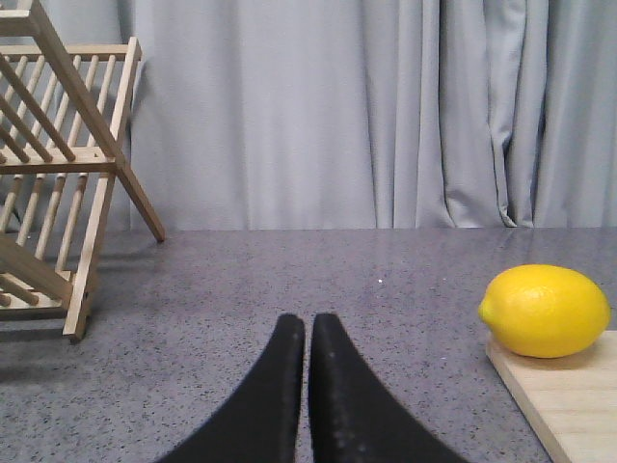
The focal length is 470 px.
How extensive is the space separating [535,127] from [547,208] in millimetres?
124

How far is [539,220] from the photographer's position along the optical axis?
71.8 cm

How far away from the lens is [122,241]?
0.687m

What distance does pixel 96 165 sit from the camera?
488 mm

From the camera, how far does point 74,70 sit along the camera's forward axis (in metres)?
0.403

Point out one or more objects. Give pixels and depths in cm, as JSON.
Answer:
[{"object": "wooden slatted rack", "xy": [61, 183], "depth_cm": 50.5}, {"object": "yellow lemon", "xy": [547, 311], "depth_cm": 31.7}]

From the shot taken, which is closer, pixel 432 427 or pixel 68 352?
pixel 432 427

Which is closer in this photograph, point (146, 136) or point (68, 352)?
point (68, 352)

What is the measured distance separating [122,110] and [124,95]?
0.077 feet

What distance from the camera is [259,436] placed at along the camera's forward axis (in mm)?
66

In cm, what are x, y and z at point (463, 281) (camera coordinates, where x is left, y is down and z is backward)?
(-17.0, 7.6, -52.7)

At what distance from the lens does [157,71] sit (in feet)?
2.167

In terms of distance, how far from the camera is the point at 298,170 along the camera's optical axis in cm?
71.5

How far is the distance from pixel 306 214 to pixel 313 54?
0.763 feet

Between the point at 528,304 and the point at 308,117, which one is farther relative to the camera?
the point at 308,117

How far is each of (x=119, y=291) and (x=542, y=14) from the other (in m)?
0.628

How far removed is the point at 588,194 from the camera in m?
0.727

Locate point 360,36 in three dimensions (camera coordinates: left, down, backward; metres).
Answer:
(-0.071, -0.245, -0.666)
